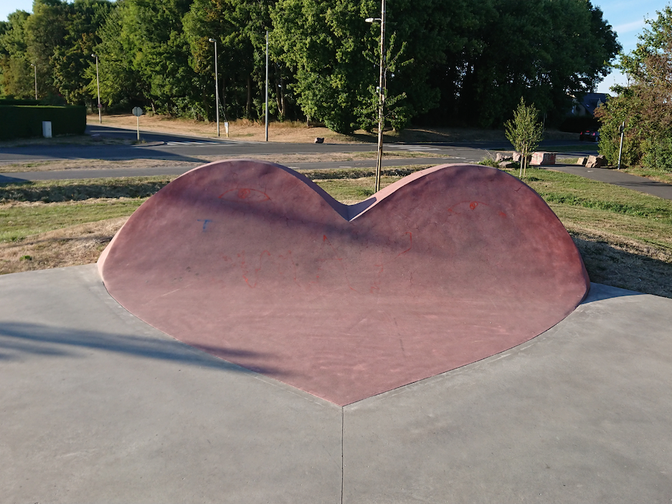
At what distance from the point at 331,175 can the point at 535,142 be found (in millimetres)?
8683

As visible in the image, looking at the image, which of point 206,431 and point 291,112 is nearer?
point 206,431

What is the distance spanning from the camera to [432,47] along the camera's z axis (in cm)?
4141

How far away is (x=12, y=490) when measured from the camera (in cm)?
387

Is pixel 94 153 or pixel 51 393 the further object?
pixel 94 153

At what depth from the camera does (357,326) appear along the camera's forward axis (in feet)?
21.4

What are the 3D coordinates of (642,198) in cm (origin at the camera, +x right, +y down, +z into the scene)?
(1044, -181, 1910)

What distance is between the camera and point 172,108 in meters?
67.1

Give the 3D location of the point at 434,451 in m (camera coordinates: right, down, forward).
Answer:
(0.75, 1.52, 4.33)

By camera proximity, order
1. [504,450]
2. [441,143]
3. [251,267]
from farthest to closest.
[441,143] > [251,267] > [504,450]

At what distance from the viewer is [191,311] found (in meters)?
6.87

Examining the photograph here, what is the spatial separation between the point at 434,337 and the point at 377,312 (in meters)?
0.85

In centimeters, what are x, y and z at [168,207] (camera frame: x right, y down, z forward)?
(-232, -62, 807)

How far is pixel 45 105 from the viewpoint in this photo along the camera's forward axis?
153 feet

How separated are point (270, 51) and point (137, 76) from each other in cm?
3016

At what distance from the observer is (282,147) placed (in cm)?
3745

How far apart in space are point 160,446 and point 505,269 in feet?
16.6

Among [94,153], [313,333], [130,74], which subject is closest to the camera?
[313,333]

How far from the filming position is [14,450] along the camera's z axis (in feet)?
14.1

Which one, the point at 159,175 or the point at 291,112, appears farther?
the point at 291,112

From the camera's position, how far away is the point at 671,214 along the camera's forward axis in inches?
643

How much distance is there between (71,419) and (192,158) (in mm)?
24556

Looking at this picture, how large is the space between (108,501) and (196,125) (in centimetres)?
5820
